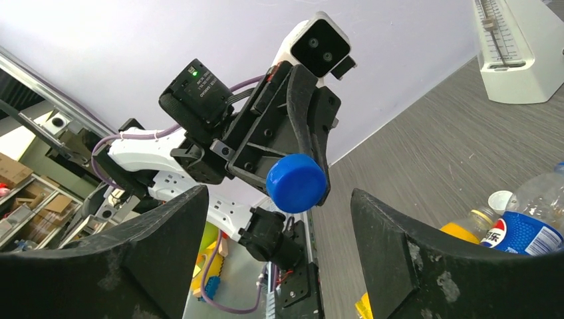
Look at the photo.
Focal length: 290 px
[INFO] fingertip approach offset of the bottle near column 525, row 232: 4.8 centimetres.
[INFO] fingertip distance (the blue cap near column 296, row 181): 1.5 centimetres.
[INFO] lateral move to align with the bottle near column 525, row 232: Right 25.3 centimetres.
